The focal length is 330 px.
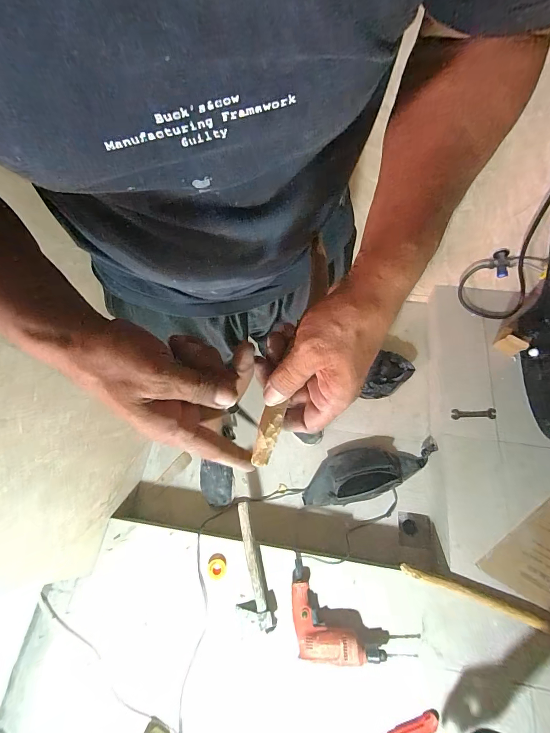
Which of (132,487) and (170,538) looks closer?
(170,538)

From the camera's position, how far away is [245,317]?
580 millimetres

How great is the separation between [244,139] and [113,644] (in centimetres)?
111.1

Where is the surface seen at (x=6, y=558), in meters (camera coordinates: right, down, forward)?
(-0.532, 0.379, 0.659)

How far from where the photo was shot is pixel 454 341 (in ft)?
3.923

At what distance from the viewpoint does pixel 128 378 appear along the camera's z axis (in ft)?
0.734

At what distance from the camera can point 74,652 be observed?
83.5 cm

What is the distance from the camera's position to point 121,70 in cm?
15.5

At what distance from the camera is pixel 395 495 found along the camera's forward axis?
3.636ft

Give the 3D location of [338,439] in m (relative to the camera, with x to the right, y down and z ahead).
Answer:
(0.229, 0.264, 1.197)

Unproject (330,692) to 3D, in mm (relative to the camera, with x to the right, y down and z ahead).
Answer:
(133, 784, 801)

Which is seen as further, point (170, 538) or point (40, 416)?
point (170, 538)

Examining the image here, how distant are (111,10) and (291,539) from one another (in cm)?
112.9

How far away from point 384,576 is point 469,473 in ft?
1.304

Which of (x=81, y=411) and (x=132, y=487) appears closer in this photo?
(x=81, y=411)

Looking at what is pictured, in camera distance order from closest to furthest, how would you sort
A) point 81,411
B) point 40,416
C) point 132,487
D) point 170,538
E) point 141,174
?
point 141,174
point 40,416
point 81,411
point 170,538
point 132,487

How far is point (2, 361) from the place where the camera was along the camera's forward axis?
60.9cm

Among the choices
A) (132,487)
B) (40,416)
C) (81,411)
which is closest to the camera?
(40,416)

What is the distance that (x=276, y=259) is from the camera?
1.136 ft

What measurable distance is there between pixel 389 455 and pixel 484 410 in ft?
1.117

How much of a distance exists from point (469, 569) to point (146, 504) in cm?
98.3

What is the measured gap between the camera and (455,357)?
1.175 meters

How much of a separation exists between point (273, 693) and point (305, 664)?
9.9cm
